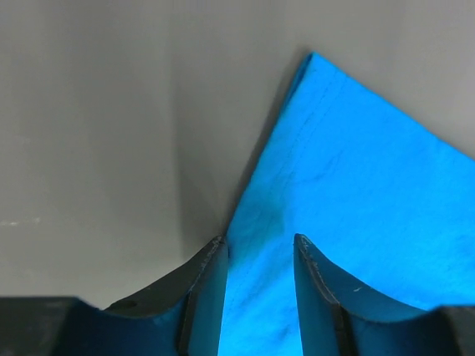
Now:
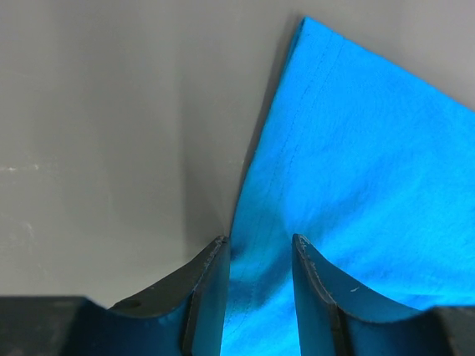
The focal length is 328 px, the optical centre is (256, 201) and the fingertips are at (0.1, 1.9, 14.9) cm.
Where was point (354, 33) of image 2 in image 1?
[356, 69]
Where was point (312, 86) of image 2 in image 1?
[313, 118]
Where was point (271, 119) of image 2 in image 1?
[269, 147]
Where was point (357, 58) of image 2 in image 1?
[358, 95]
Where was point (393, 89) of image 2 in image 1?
[390, 126]
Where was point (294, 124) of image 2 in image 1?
[292, 151]
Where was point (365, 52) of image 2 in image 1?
[366, 90]
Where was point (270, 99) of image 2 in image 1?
[271, 127]
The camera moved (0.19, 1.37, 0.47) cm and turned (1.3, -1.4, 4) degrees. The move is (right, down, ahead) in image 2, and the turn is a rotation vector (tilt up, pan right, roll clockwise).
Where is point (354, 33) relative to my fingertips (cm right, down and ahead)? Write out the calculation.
Same point in image 1: (356, 69)
Lens distortion: small
Corrected for the turn = (356, 69) rotated by (-1.3, 1.4, -4) degrees = (355, 70)
Parallax in y = 70 − 33 = 37 px
Pixels from centre = 70 − 201 = -131 px
Depth = (focal length × move down − pixels from centre × move ahead) / parallax = (328 × 1.37 − (-131) × 0.47) / 37 = (449.36 − (-61.57)) / 37 = 510.93 / 37 = 13.8 cm
Right of the camera = (x − centre x) × depth / focal length = (354 − 256) × 13.8 / 328 = 4.1 cm
Down from the camera = (y − centre y) × depth / focal length = (33 − 201) × 13.8 / 328 = -7.1 cm
From the fingertips = (right, down, depth) − fingertips = (4.1, -7.1, 13.8) − (0.1, 1.9, 14.9) = (4.0, -9.0, -1.1) cm
If I closed now, would that point be between the fingertips? no
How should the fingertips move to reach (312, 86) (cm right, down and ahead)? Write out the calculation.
Same point in image 1: (313, 118)
Lens distortion: small
Corrected for the turn = (313, 118) rotated by (-1.3, 1.4, -4) degrees = (315, 121)
Parallax in y = 121 − 86 = 35 px
Pixels from centre = 121 − 201 = -80 px
Depth = (focal length × move down − pixels from centre × move ahead) / parallax = (328 × 1.37 − (-80) × 0.47) / 35 = (449.36 − (-37.6)) / 35 = 486.96 / 35 = 13.9 cm
Right of the camera = (x − centre x) × depth / focal length = (312 − 256) × 13.9 / 328 = 2.4 cm
Down from the camera = (y − centre y) × depth / focal length = (86 − 201) × 13.9 / 328 = -4.9 cm
From the fingertips = (right, down, depth) − fingertips = (2.4, -4.9, 13.9) − (0.1, 1.9, 14.9) = (2.3, -6.8, -1.0) cm
If I closed now, would that point be between the fingertips? no
